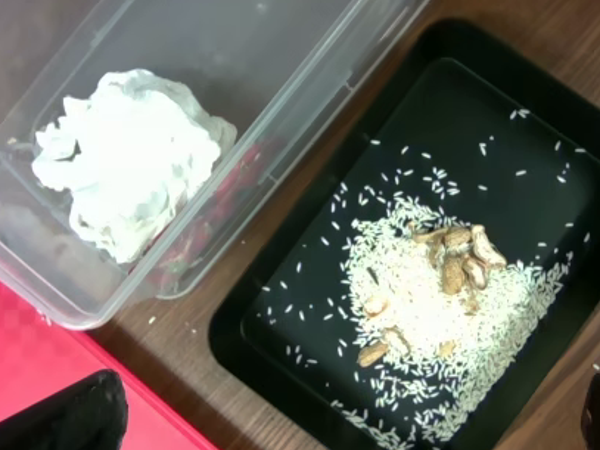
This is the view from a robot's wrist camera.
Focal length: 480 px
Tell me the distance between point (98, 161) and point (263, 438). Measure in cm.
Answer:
They're about 22.0cm apart.
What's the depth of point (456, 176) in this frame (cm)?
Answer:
Maybe 32.2cm.
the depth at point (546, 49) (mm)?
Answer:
Its depth is about 318mm.
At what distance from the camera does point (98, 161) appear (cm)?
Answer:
Point (98, 161) sits about 33.1cm away.
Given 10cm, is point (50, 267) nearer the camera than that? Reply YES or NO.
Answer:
NO
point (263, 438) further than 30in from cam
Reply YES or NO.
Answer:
NO
